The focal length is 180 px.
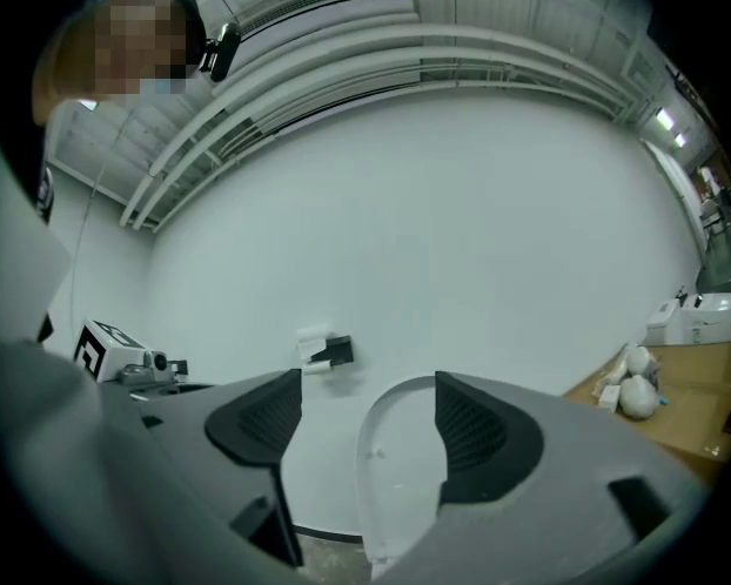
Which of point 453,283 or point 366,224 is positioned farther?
point 366,224

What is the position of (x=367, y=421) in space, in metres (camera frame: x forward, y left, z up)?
(0.373, -0.004, -0.308)

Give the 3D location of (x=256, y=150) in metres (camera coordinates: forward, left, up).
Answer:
(1.017, 0.854, 1.099)

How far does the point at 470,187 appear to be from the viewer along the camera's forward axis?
2.133ft

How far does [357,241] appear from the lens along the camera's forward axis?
70.6cm

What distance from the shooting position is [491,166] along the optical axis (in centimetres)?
64.6

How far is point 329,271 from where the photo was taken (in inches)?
27.80

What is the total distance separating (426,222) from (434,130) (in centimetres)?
65.7

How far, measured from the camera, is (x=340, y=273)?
69.6 centimetres

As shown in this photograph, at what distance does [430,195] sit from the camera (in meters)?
0.68

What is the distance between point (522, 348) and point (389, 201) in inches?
31.14

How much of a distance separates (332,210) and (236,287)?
62.1 centimetres

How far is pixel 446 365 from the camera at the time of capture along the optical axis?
0.56m

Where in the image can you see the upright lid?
(391, 472)

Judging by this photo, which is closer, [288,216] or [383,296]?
[383,296]

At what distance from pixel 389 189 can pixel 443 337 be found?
659 mm

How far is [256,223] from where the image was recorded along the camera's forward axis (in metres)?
0.85

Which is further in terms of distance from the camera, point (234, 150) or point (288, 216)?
point (234, 150)
